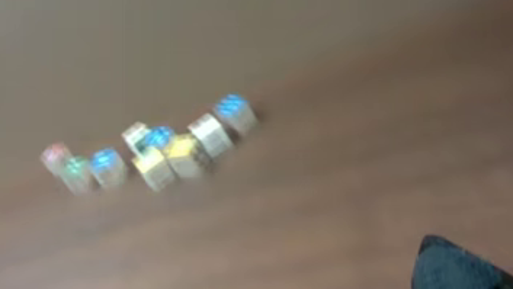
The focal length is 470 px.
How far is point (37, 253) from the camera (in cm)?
53.4
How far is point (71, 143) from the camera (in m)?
0.756
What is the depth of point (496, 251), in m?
0.276
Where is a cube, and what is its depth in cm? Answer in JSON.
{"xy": [151, 164], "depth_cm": 52.3}
